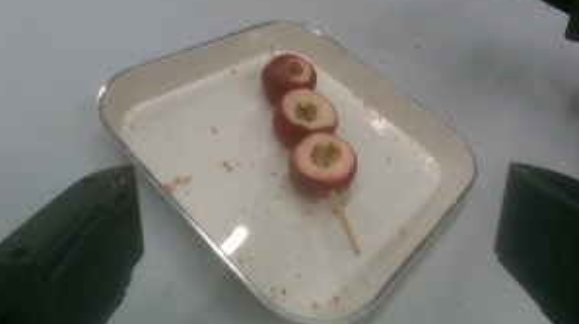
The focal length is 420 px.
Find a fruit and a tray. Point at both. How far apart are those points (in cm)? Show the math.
Fruit: at (304, 113), depth ~ 21.9 cm
Tray: at (185, 107), depth ~ 21.6 cm
Offset in the image plane ~ 6.1 cm
Depth offset = 21.9 - 21.6 = 0.3 cm
Straight-line distance = sqrt(offset in the image plane**2 + depth offset**2) = sqrt(6.1**2 + 0.3**2) = 6.1 cm
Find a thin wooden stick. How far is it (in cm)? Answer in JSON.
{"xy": [333, 194], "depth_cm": 18.4}
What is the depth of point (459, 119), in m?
0.278
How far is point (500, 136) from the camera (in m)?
0.277
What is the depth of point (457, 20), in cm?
37.8
